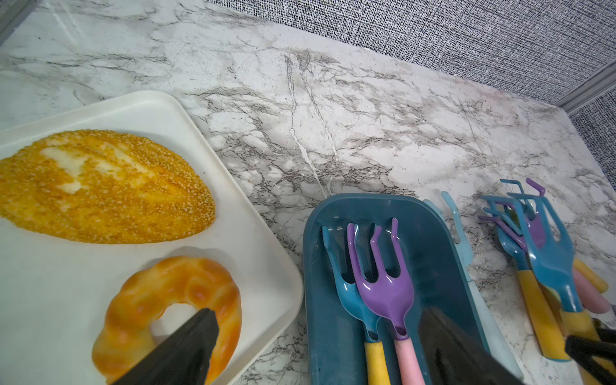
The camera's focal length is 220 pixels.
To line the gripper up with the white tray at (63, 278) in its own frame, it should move 0.214 m to the left and 0.052 m down.
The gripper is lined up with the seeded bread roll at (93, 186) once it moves 0.172 m to the left and 0.019 m up.
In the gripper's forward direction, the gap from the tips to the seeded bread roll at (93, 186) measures 0.090 m.
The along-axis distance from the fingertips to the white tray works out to 0.071 m.
